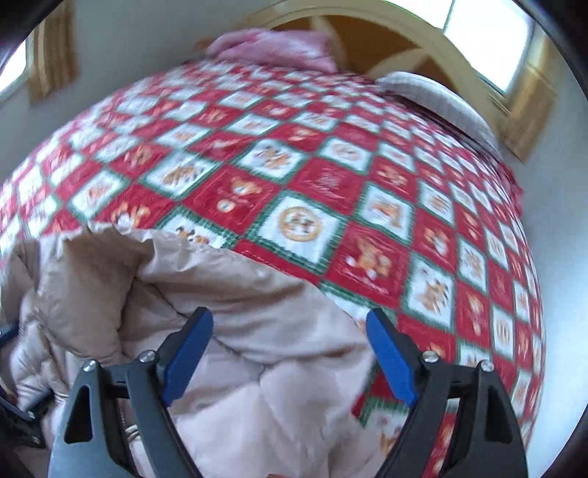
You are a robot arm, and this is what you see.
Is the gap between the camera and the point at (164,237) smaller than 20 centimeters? yes
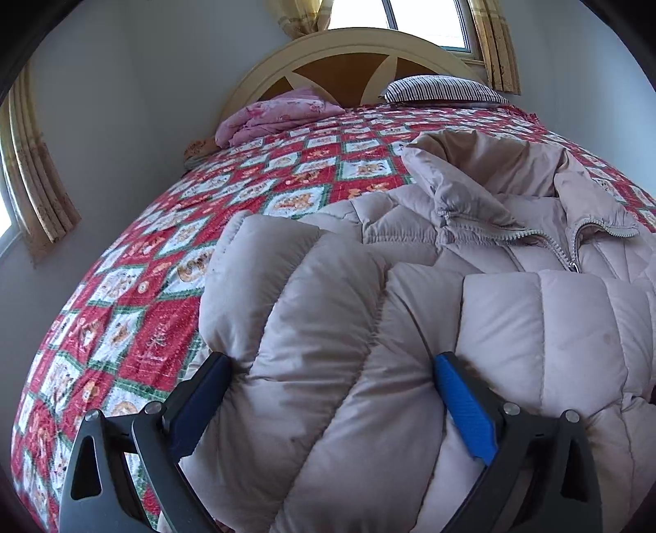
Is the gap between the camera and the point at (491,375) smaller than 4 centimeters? no
